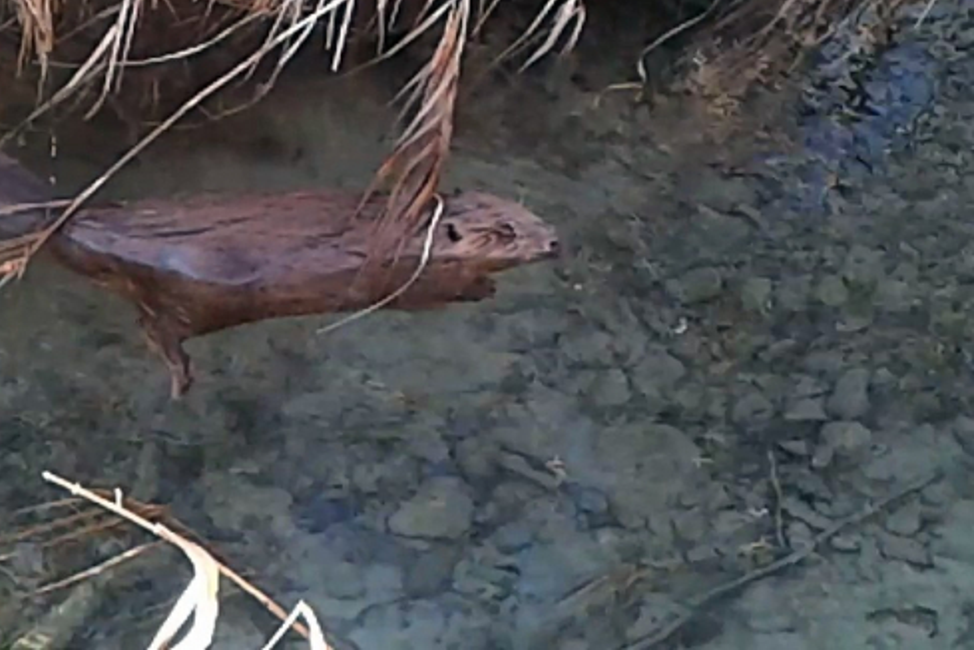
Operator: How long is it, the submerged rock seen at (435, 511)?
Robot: 13.0 cm
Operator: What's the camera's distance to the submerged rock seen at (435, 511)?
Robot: 344.4 cm
